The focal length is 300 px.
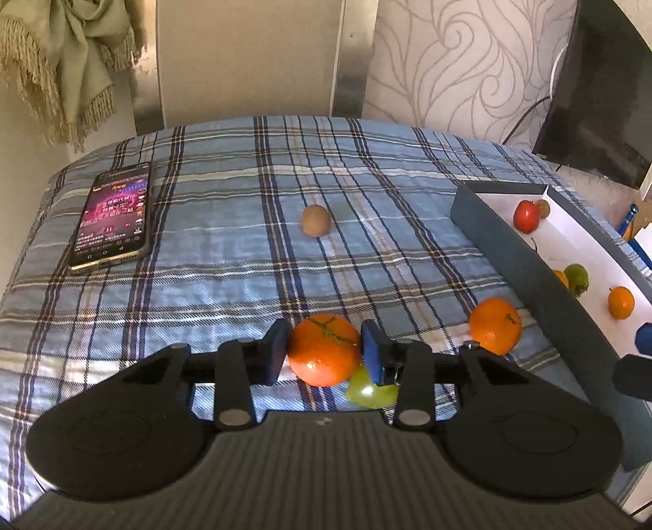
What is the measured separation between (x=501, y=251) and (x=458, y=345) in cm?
9.8

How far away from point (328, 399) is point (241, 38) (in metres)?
0.474

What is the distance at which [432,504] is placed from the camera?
36mm

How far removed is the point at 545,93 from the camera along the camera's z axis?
53.8 centimetres

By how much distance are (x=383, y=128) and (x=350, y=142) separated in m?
0.066

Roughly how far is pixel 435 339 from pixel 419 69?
526 millimetres

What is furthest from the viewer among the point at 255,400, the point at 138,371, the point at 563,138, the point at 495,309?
the point at 563,138

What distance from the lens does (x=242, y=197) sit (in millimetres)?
272

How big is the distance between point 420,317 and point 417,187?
7.07 inches

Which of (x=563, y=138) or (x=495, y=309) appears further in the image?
(x=563, y=138)

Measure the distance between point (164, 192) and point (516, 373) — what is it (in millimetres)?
311

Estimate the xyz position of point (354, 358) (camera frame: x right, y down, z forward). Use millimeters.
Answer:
(13, 46, 131)

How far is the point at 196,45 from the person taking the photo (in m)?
0.349

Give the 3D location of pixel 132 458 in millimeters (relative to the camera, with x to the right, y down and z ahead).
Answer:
(-38, 40, 41)

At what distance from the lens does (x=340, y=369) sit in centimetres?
12.8

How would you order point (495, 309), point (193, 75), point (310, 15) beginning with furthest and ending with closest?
point (193, 75)
point (310, 15)
point (495, 309)

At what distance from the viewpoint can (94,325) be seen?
155 mm

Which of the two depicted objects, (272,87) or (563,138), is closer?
(272,87)

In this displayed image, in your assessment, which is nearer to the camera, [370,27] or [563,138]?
[370,27]

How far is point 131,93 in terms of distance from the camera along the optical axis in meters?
0.359

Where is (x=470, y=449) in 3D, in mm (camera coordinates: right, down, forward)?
(30, 39, 48)

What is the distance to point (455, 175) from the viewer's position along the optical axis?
14.43 inches

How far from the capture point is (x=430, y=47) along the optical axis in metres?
0.456
